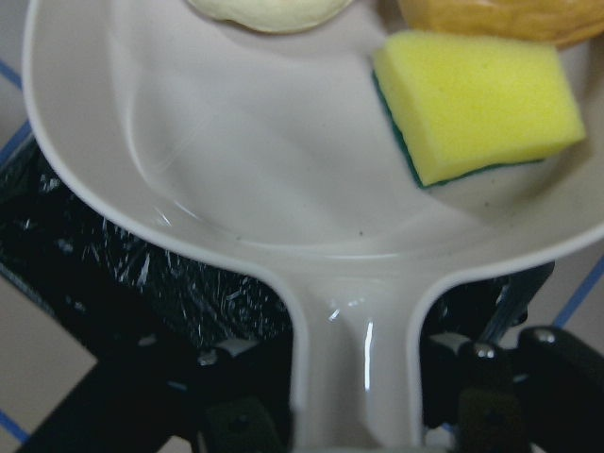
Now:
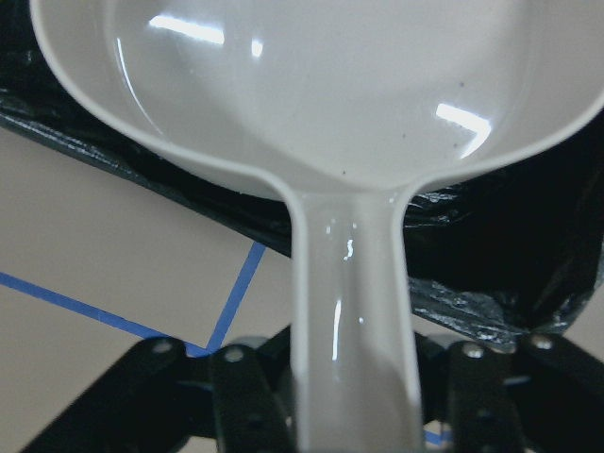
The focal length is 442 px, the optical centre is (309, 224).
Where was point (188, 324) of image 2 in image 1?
out of view
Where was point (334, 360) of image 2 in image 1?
out of view
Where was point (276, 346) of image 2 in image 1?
on the gripper
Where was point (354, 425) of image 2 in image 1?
out of view
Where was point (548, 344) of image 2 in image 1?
on the gripper
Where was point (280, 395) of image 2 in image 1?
on the gripper
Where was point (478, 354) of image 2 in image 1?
on the gripper
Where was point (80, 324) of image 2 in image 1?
out of view
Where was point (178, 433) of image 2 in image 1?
on the gripper
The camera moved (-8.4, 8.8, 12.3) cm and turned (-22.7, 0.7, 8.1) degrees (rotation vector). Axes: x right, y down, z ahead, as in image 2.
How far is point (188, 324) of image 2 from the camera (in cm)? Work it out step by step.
Match in image 1: out of view, so can't triangulate
Depth by eye ≈ 31.1 cm
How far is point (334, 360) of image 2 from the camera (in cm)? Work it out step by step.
Match in image 1: out of view, so can't triangulate
Depth by eye ≈ 11.8 cm
